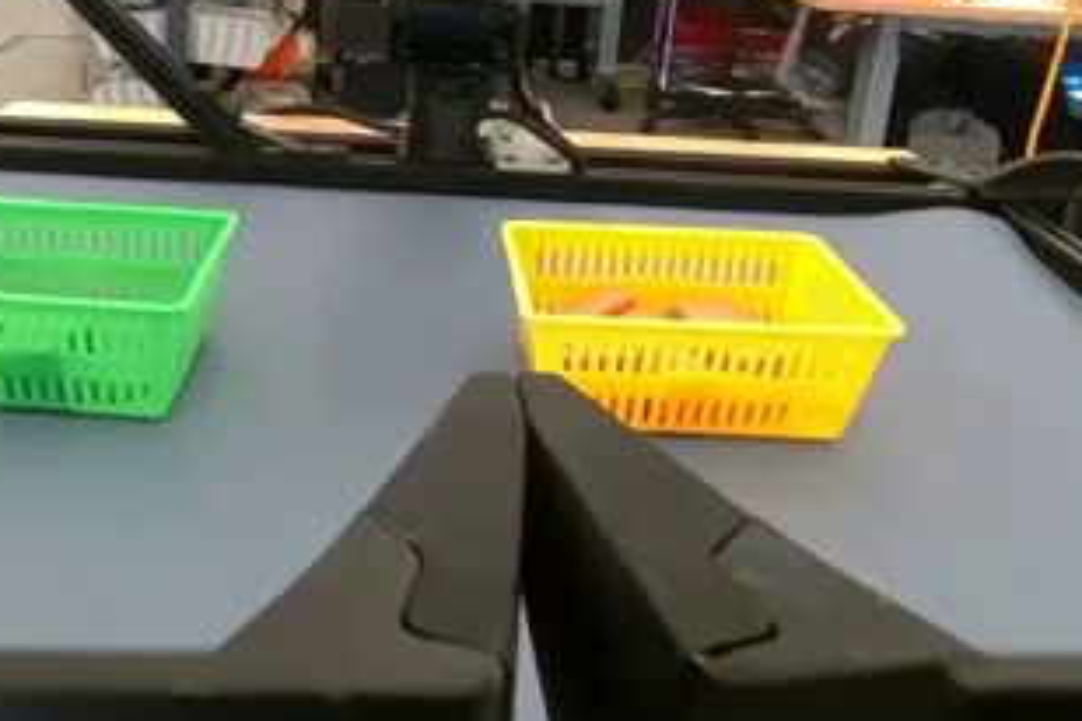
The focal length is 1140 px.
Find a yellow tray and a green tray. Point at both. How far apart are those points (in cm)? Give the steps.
Yellow tray: at (765, 376), depth ≈ 44.5 cm
Green tray: at (12, 302), depth ≈ 42.9 cm
Offset across the image ≈ 29.1 cm
Depth offset = 44.5 − 42.9 = 1.6 cm
Total distance = √(offset across the image² + depth offset²) = √(29.1² + 1.6²) = 29.1 cm
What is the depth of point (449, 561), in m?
0.067
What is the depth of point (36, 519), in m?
0.392
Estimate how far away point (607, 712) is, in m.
0.073
